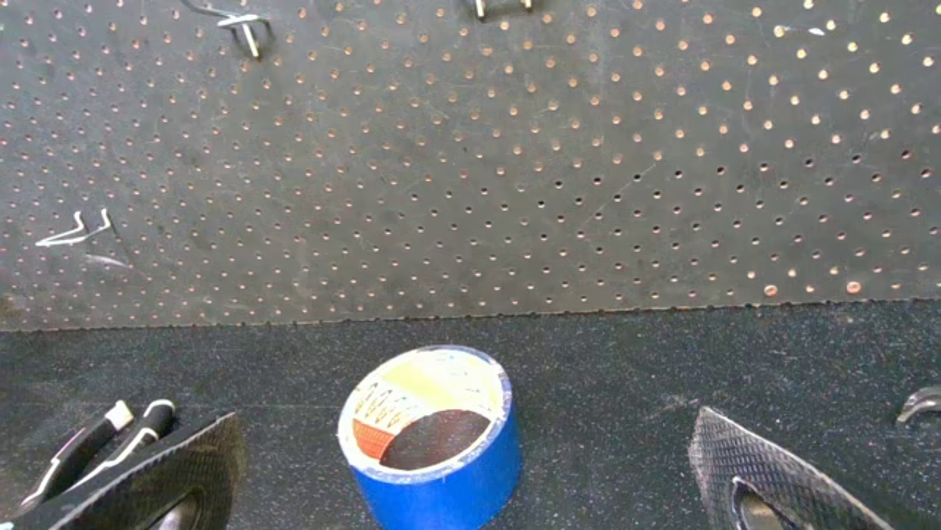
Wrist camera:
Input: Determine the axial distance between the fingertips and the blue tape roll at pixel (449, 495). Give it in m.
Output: 0.066 m.
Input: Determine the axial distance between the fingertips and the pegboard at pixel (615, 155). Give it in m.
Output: 0.238 m.
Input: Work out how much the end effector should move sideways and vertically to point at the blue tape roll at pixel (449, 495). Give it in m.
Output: Left: 0.010 m and down: 0.114 m.
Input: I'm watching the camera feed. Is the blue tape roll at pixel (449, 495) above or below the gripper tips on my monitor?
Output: Below.
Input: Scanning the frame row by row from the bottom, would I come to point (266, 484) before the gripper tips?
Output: Yes.
